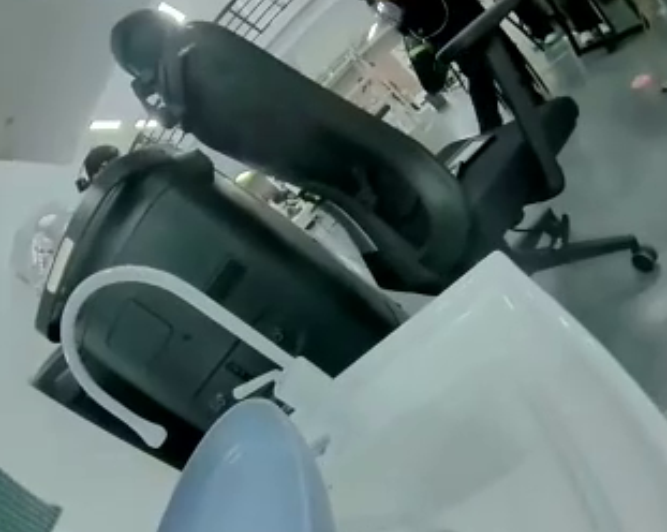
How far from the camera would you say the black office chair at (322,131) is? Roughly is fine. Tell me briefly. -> The distance from the camera to the black office chair at (322,131) is 23 inches.
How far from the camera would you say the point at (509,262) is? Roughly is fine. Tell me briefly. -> The distance from the camera to the point at (509,262) is 14 inches.
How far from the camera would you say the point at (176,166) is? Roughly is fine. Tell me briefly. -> The distance from the camera to the point at (176,166) is 27 inches.
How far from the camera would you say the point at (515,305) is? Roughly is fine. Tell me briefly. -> The distance from the camera to the point at (515,305) is 12 inches.
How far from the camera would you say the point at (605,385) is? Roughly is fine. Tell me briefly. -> The distance from the camera to the point at (605,385) is 7 inches.
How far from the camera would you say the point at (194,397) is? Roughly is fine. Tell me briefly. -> The distance from the camera to the point at (194,397) is 29 inches.
